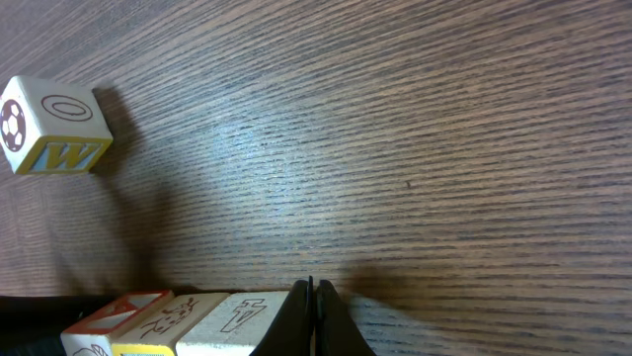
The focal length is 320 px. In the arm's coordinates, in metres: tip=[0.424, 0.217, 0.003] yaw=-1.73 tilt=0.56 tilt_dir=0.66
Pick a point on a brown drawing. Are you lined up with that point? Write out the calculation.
Brown drawing: at (251, 307)
Where the gripper would land: (329, 279)
Gap right in the image ≈ -0.024 m
Gap up in the image ≈ -0.009 m
Image right, in the arm's axes = (cos(yaw), sin(yaw)) = (cos(-1.73), sin(-1.73)) = (-0.159, -0.987)
Image up, in the arm's axes = (-sin(yaw), cos(yaw)) = (0.987, -0.159)
Move = gap right × image right + gap up × image up = -0.024 × (-0.159, -0.987) + (-0.009) × (0.987, -0.159) = (-0.005, 0.025) m
Target = tip + move = (0.424, 0.217) + (-0.005, 0.025) = (0.419, 0.242) m
Length of the move = √((-0.005)² + 0.025²) = 0.025 m
Lined up (within 0.02 m)? 0.025 ≥ 0.02, so no
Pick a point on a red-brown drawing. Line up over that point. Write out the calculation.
Red-brown drawing: at (174, 315)
Where the gripper would land: (329, 279)
Gap right in the image ≈ -0.055 m
Gap up in the image ≈ -0.017 m
Image right, in the arm's axes = (cos(yaw), sin(yaw)) = (cos(-1.73), sin(-1.73)) = (-0.159, -0.987)
Image up, in the arm's axes = (-sin(yaw), cos(yaw)) = (0.987, -0.159)
Move = gap right × image right + gap up × image up = -0.055 × (-0.159, -0.987) + (-0.017) × (0.987, -0.159) = (-0.008, 0.057) m
Target = tip + move = (0.424, 0.217) + (-0.008, 0.057) = (0.416, 0.274) m
Length of the move = √((-0.008)² + 0.057²) = 0.058 m
Lined up before moving (within 0.02 m)? 0.058 ≥ 0.02, so no
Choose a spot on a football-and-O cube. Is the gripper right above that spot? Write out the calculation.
Football-and-O cube: at (55, 133)
Where the gripper would land: (329, 279)
Gap right in the image ≈ -0.109 m
Gap up in the image ≈ 0.050 m
Image right, in the arm's axes = (cos(yaw), sin(yaw)) = (cos(-1.73), sin(-1.73)) = (-0.159, -0.987)
Image up, in the arm's axes = (-sin(yaw), cos(yaw)) = (0.987, -0.159)
Move = gap right × image right + gap up × image up = -0.109 × (-0.159, -0.987) + 0.050 × (0.987, -0.159) = (0.067, 0.100) m
Target = tip + move = (0.424, 0.217) + (0.067, 0.100) = (0.491, 0.317) m
Length of the move = √(0.067² + 0.100²) = 0.120 m
Lined up (within 0.02 m)? 0.120 ≥ 0.02, so no
